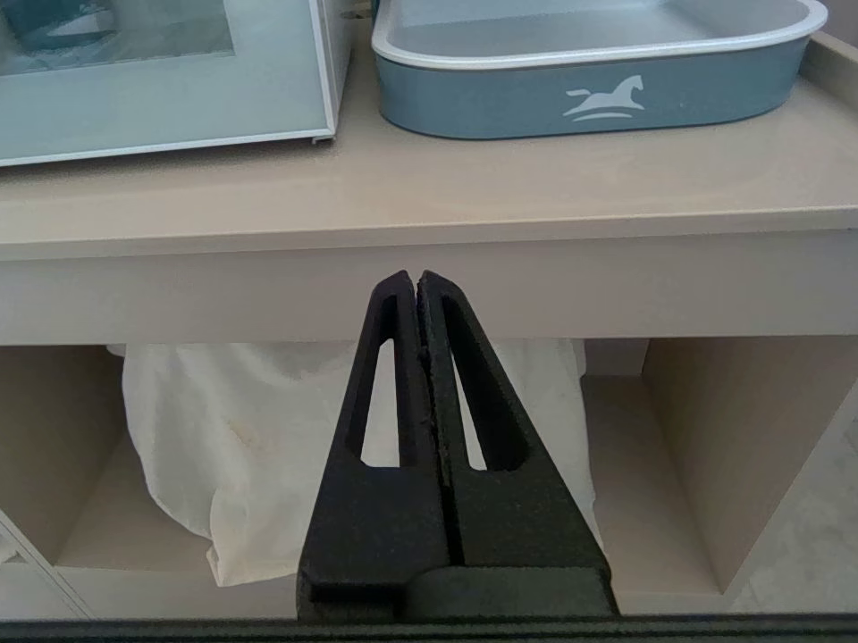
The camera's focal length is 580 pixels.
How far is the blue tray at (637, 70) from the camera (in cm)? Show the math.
Real size ~ 31.4 cm
Edges: (377, 70), (799, 70)
Apparent size = 799 - 377 = 422 px
Distance = focal length * real size / apparent size = 580 * 31.4 / 422 = 43.2 cm
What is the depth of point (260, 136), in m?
0.445
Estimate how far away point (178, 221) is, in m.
0.395
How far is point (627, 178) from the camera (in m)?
0.382
